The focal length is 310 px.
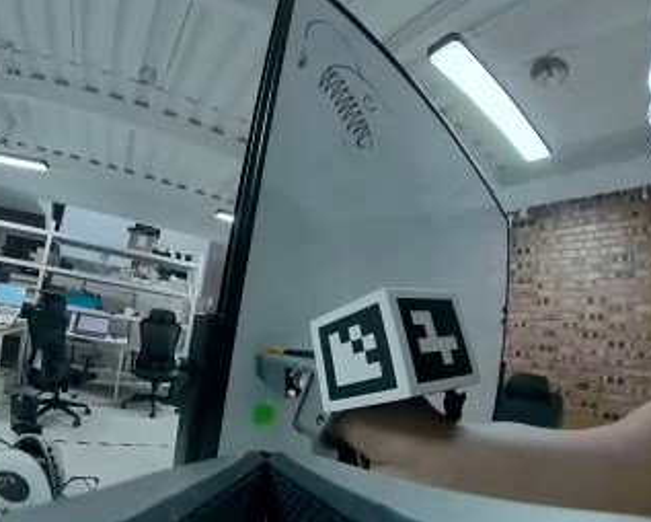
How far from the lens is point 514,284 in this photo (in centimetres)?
252.9

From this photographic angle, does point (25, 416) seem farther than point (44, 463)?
Yes

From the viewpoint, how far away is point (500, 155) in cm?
272.4

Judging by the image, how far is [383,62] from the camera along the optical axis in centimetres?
57.1

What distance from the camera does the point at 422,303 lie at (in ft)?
0.650

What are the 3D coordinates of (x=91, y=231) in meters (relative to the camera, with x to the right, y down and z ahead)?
(-3.297, -0.520, 3.676)

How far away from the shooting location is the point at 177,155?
10.566ft

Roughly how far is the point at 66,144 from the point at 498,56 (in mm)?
4280

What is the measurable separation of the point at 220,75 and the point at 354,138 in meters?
2.178

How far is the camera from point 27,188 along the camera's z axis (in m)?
3.055

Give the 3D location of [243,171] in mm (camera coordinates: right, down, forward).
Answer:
(-86, -98, 325)

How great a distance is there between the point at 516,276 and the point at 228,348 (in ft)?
9.316

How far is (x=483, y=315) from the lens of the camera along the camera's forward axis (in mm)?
923

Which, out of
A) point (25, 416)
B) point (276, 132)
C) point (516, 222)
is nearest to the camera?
point (276, 132)

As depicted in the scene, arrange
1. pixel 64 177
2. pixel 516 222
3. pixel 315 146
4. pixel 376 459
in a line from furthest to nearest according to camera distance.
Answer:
pixel 64 177 → pixel 516 222 → pixel 315 146 → pixel 376 459

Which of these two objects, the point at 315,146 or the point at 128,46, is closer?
the point at 315,146

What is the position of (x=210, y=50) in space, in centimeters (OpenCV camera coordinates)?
(-72.3, -147.0, 185.5)

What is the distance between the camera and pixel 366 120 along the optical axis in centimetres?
49.9

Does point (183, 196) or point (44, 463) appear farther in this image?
point (183, 196)

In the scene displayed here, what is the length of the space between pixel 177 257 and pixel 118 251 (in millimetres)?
849

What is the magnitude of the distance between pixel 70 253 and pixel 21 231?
743 mm

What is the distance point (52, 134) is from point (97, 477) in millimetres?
3606

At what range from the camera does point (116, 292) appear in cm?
368.9
